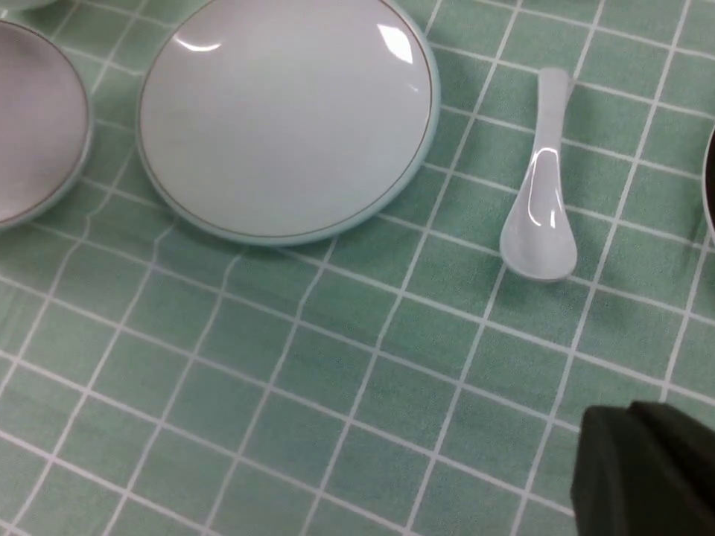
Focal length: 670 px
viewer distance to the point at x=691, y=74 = 39 cm
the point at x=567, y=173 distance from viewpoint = 38 cm
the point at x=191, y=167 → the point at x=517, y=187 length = 19 cm
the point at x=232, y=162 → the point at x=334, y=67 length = 9 cm
